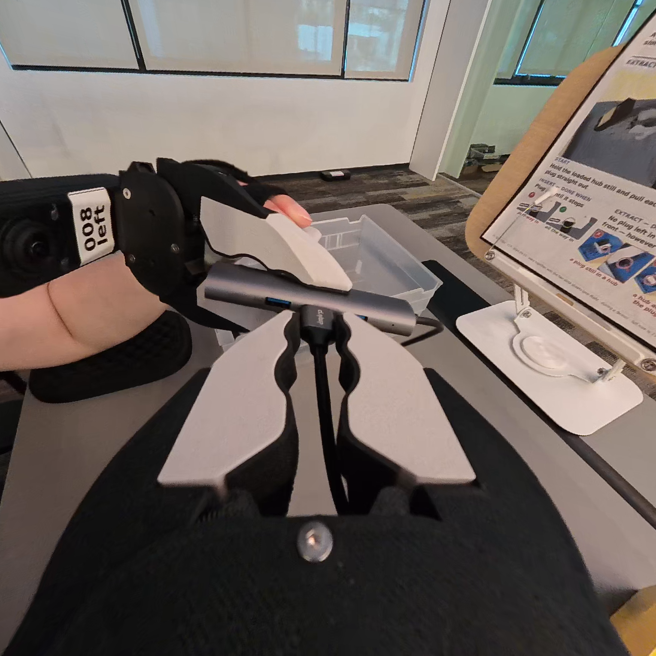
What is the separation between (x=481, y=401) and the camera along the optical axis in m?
0.405

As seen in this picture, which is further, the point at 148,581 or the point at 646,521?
the point at 646,521

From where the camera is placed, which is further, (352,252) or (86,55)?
(86,55)

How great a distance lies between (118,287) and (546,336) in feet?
1.984

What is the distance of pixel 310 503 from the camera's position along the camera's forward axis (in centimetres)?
30.1

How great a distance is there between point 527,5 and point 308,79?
93.41 inches

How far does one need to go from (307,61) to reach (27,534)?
3175 millimetres

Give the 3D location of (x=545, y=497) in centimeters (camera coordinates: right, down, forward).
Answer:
(4.3, 3.4, 6.1)

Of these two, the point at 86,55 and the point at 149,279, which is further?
the point at 86,55

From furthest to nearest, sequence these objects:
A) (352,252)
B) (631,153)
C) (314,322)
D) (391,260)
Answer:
(352,252) > (391,260) > (631,153) > (314,322)

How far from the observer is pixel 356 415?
78 millimetres

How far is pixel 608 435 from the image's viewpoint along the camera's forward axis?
1.269 feet

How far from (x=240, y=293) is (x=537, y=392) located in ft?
1.436

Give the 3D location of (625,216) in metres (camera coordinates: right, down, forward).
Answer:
(0.295, -0.111, 0.310)

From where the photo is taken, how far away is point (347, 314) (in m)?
0.124

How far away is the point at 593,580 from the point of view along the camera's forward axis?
27.9cm

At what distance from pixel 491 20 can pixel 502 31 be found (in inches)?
5.23

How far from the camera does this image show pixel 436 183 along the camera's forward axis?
10.371ft

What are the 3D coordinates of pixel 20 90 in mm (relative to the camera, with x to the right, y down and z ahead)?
(-1871, -1446, 1786)

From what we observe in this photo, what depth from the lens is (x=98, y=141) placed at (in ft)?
6.872

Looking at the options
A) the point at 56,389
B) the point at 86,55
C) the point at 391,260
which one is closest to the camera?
the point at 56,389

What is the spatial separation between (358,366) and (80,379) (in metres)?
0.405

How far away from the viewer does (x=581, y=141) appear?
336 mm
